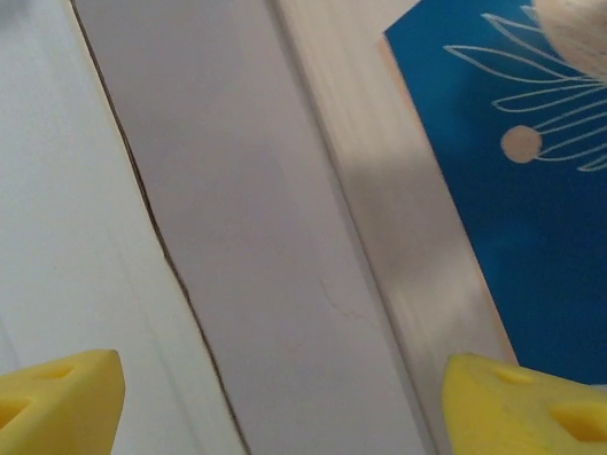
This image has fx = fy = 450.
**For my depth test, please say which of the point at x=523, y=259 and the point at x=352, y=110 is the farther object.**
the point at x=352, y=110

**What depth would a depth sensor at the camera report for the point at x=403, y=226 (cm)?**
approx. 54.8 cm

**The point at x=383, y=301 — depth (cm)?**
approx. 58.4 cm

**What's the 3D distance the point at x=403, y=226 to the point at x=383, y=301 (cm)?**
approx. 10.4 cm

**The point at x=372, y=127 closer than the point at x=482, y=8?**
no

